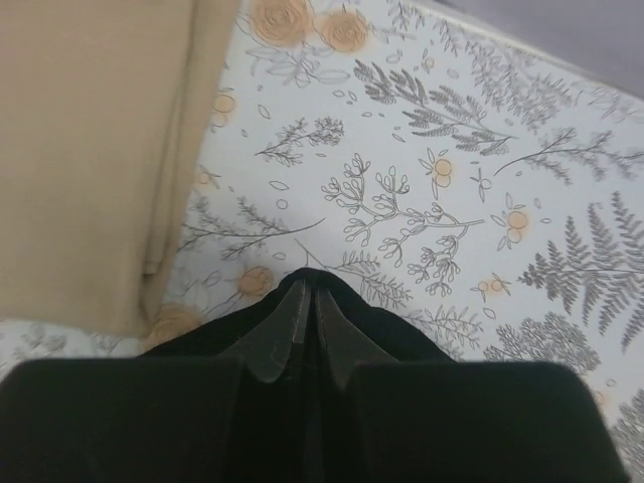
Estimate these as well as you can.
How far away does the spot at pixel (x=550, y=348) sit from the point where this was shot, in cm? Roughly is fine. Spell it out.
Twenty-four centimetres.
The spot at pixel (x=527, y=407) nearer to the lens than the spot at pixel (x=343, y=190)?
Yes.
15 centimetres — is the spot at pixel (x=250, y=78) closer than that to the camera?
No.
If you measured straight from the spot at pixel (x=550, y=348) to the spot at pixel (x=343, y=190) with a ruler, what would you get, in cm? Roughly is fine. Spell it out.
Sixteen centimetres.
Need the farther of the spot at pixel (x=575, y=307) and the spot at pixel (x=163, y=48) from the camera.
The spot at pixel (x=575, y=307).
